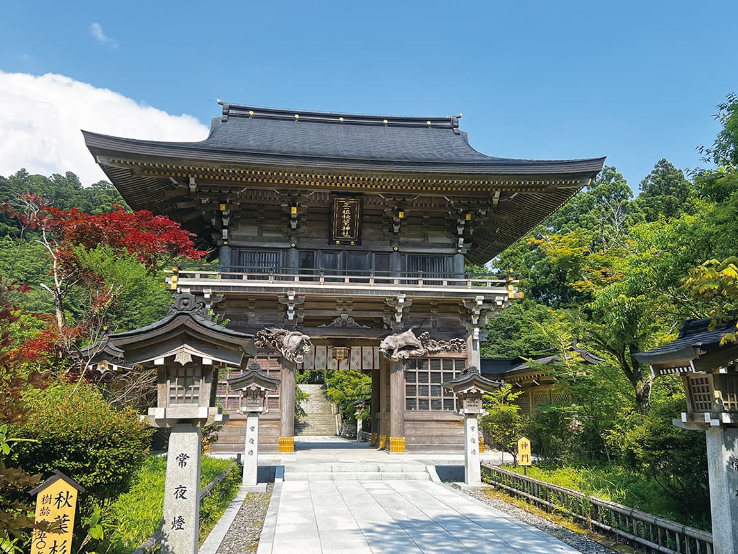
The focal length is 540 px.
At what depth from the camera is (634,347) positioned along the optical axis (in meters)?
12.8

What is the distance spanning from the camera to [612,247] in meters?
22.8

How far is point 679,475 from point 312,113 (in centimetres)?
2075

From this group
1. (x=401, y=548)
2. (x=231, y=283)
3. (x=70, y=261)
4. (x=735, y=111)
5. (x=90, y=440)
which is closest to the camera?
(x=90, y=440)

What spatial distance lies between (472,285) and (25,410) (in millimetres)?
14899

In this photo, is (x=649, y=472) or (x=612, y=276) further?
(x=612, y=276)

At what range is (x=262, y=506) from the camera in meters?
10.5

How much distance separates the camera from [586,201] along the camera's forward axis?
48422 millimetres

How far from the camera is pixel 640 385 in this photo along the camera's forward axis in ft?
41.4

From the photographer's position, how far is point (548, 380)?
766 inches

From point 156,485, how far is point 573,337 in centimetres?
1121

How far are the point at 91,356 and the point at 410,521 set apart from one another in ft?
23.5

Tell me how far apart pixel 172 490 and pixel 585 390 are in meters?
9.97

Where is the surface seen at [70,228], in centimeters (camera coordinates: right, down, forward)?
(-750, -121, 1341)

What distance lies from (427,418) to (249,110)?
15455 millimetres

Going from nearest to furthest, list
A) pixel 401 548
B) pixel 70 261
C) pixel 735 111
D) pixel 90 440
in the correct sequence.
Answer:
pixel 90 440 < pixel 401 548 < pixel 735 111 < pixel 70 261

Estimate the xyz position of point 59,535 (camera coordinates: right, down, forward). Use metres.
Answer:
(-2.49, 2.08, 4.30)

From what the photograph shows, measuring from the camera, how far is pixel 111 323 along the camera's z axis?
1395cm

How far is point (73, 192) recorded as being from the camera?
214 ft

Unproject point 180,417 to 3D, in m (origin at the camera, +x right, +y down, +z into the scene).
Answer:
(-2.24, 1.67, 6.36)

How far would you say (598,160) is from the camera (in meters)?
16.3

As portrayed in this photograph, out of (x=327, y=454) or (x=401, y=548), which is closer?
(x=401, y=548)

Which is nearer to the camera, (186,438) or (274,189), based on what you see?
(186,438)
